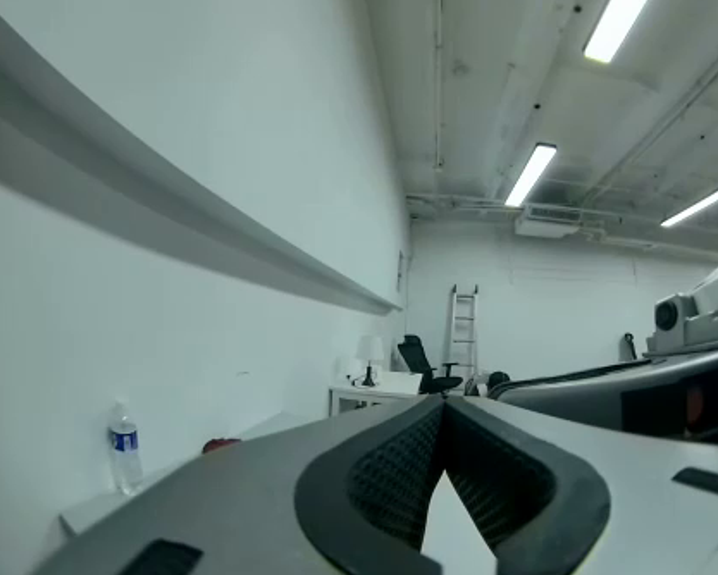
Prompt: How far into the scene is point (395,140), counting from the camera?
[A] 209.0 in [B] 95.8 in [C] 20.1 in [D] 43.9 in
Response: [B] 95.8 in

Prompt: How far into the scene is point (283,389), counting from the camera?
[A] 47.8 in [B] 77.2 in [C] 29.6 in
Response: [A] 47.8 in

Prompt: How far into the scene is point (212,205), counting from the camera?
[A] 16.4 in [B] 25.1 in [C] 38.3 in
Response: [B] 25.1 in

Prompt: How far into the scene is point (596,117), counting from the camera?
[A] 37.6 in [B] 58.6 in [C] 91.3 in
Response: [B] 58.6 in

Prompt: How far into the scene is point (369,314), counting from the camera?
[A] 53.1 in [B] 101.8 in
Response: [B] 101.8 in

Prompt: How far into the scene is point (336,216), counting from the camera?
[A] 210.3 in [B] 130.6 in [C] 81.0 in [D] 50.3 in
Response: [D] 50.3 in

